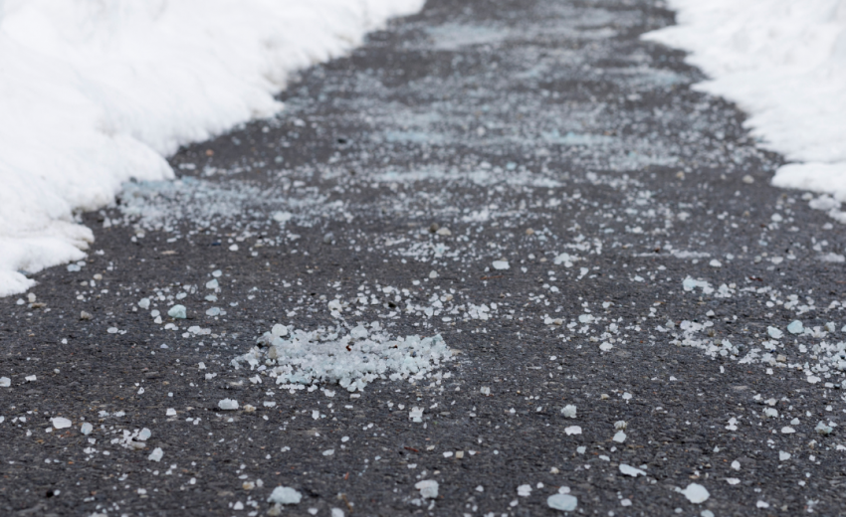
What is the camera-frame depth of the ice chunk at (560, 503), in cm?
249.9
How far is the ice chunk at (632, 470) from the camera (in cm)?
266.4
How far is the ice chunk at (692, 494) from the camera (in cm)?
254.9
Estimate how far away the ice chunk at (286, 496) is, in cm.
252.7
